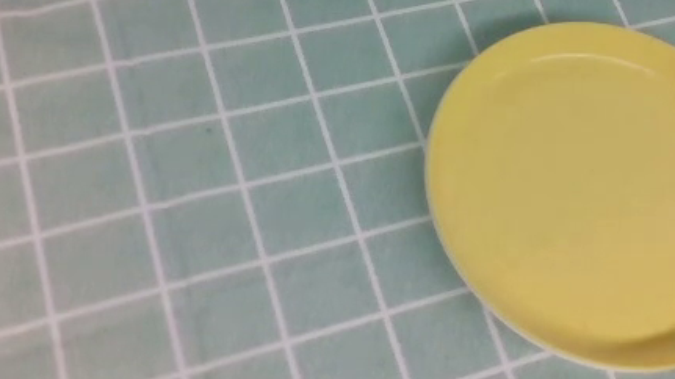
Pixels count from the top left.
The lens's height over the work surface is 463 mm.
